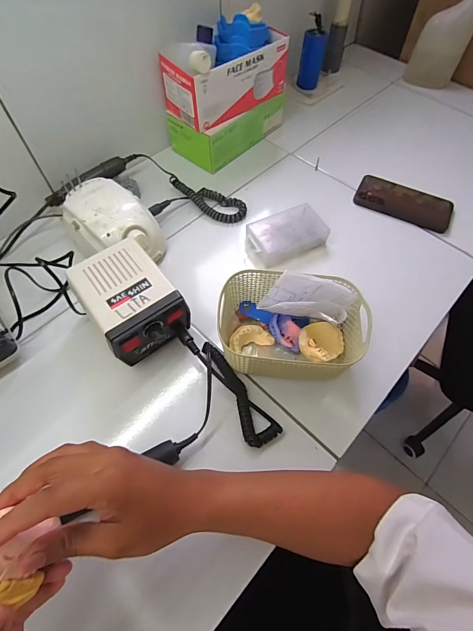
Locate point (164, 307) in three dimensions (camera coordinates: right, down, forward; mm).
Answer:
(-84, -9, 376)

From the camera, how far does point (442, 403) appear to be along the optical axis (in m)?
1.097

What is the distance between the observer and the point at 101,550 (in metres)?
0.233

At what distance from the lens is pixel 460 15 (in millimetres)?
675

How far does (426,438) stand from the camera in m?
1.048

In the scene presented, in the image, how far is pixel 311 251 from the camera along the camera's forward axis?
516 mm

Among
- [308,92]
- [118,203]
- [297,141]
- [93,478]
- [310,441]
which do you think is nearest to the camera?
[93,478]

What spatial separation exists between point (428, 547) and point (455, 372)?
3.591 feet

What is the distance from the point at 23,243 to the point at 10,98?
7.94 inches

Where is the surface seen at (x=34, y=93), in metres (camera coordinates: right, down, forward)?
(-0.292, -0.321, 0.468)

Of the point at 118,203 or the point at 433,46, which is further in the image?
the point at 433,46

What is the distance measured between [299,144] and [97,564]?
0.735 m

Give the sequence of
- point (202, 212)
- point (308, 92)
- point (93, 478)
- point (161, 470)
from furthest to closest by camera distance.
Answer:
point (308, 92) > point (202, 212) > point (161, 470) > point (93, 478)

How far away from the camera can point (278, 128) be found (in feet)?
2.218

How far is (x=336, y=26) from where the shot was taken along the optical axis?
28.83 inches

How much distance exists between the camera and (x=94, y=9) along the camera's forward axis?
0.479 metres

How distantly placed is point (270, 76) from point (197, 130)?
0.538ft

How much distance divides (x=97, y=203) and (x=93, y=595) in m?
0.460

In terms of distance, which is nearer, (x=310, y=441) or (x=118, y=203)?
(x=310, y=441)

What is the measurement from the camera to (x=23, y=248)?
1.731ft

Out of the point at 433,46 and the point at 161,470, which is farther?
the point at 433,46

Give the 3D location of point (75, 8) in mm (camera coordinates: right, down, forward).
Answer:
(-230, -437, 461)

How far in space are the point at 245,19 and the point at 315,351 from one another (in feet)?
1.756
